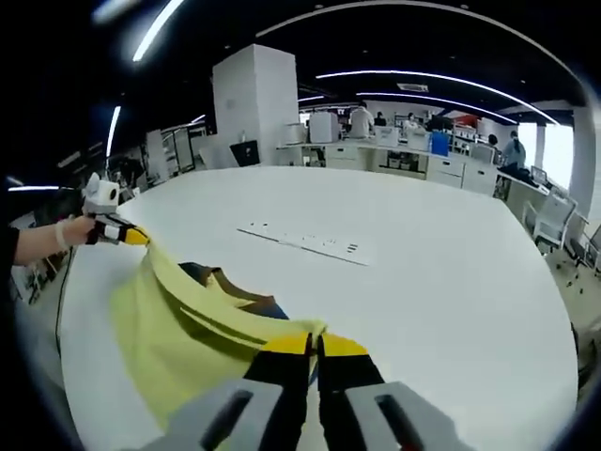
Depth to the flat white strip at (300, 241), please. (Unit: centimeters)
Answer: Roughly 36.1 cm.
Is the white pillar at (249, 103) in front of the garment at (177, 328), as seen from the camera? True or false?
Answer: false
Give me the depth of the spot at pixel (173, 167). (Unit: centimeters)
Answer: The camera is 465.6 cm from the spot at pixel (173, 167).
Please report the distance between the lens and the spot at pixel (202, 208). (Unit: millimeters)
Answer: The camera is 580 mm from the spot at pixel (202, 208).
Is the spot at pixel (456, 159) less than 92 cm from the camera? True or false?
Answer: false
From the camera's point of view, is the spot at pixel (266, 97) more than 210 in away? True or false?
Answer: false
